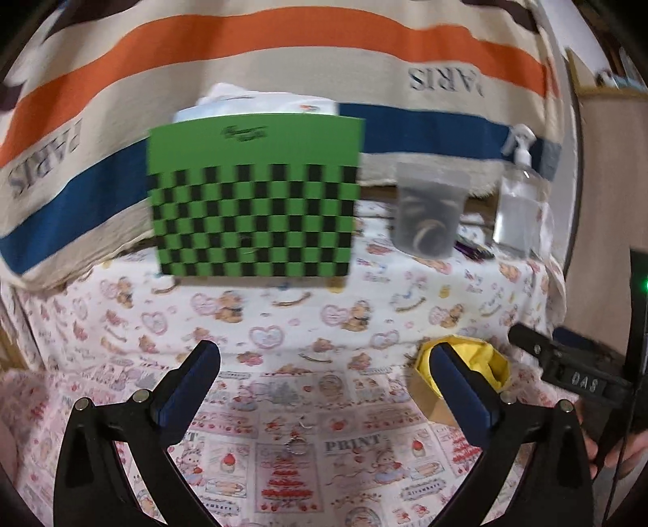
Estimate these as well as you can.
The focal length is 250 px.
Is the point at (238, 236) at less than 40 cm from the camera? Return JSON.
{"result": true}
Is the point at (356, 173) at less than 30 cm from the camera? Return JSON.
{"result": true}
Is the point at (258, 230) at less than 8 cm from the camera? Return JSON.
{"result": false}
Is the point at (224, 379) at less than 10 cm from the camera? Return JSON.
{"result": false}
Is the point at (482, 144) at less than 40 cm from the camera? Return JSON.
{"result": true}
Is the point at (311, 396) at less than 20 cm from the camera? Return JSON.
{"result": false}
